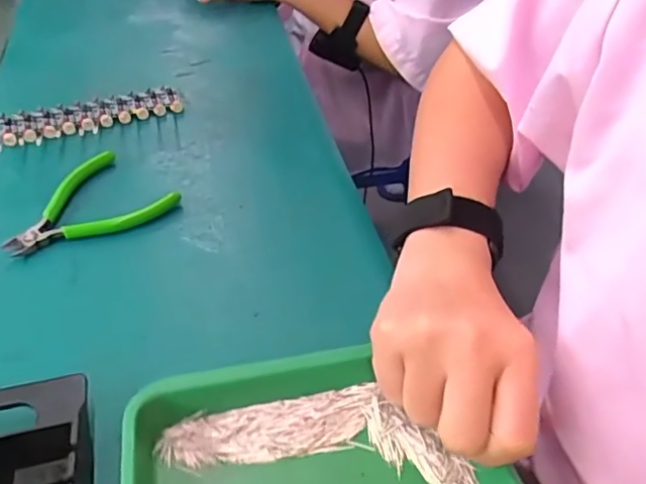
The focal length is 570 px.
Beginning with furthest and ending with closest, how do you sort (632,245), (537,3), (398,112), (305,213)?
(398,112)
(305,213)
(537,3)
(632,245)

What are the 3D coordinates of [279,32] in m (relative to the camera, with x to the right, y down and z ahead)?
(-0.050, -0.240, 0.651)

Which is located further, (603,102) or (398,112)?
(398,112)

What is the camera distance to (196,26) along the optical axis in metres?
0.654

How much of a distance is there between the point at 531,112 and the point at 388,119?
0.587 metres

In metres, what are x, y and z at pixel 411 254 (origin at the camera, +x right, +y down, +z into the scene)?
(0.048, 0.007, 0.311)

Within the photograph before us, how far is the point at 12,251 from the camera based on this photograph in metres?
0.389

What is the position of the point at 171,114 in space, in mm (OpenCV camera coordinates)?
(-138, -116, 515)

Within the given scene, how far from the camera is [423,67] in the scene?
2.224 feet

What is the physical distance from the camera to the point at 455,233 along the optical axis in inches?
12.19

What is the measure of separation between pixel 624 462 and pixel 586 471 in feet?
0.075

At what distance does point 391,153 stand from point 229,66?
38.7 centimetres

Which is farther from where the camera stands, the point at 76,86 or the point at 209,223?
the point at 76,86

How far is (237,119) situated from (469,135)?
24.2cm

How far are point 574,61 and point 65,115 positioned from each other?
42.9 centimetres

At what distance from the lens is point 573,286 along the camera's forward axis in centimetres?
26.0

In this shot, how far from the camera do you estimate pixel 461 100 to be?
13.80 inches

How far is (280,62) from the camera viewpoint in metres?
0.594

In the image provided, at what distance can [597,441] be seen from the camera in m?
0.252

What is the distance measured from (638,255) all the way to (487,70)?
6.13 inches

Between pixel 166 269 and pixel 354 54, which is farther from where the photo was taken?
pixel 354 54

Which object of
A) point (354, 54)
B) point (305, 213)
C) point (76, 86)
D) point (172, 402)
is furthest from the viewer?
point (354, 54)

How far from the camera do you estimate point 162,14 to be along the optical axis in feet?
2.252
